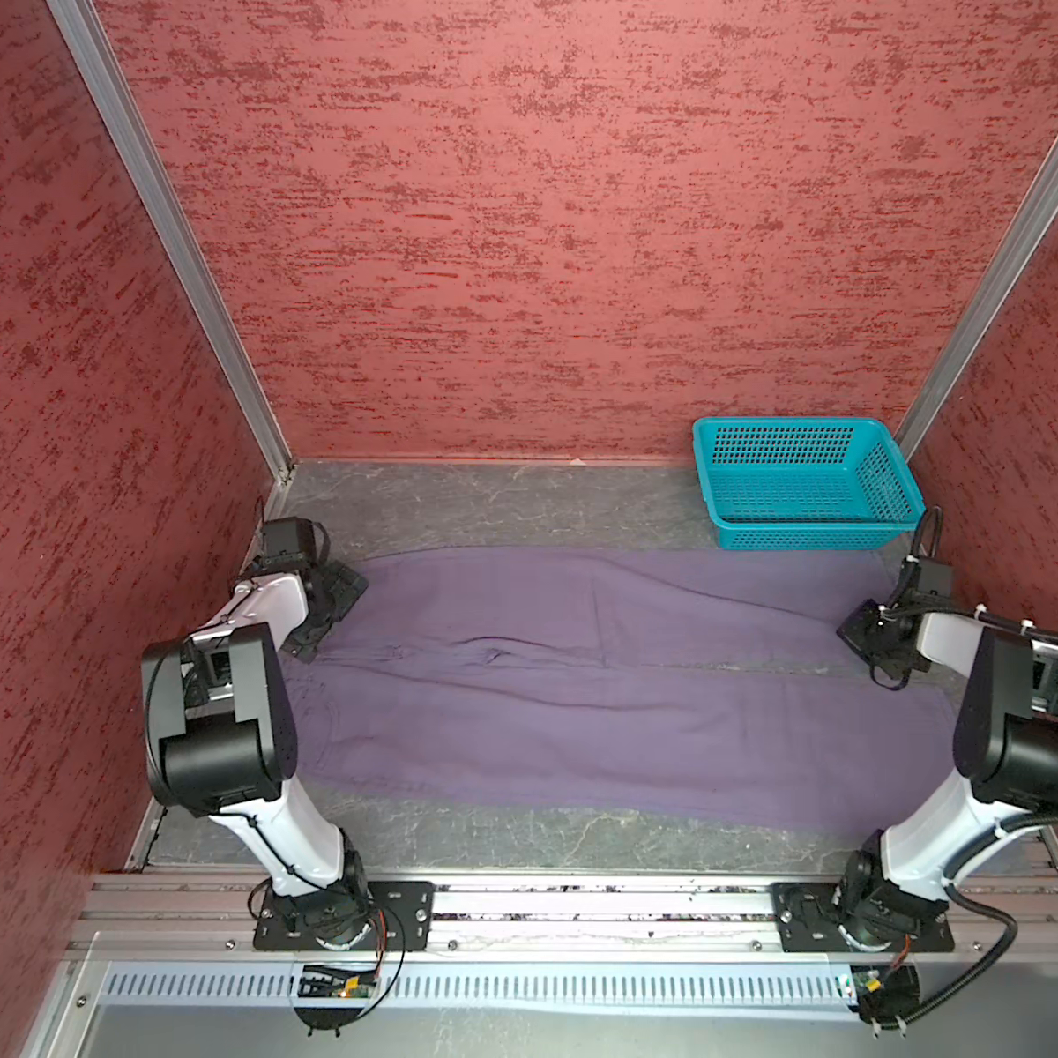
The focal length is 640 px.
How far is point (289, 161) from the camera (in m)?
0.84
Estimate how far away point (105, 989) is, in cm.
71.3
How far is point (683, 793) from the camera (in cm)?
84.3
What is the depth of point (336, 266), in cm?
96.1
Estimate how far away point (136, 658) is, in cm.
85.2
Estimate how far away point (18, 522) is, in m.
0.67
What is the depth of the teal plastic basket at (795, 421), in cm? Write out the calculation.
Real size ≈ 37.2 cm
Opposite edges: (694, 420), (896, 422)
Apparent size = √((896 − 694)² + (422 − 420)²) = 202 px
Distance from the camera = focal length × real size / apparent size = 640 × 37.2 / 202 = 117.9 cm
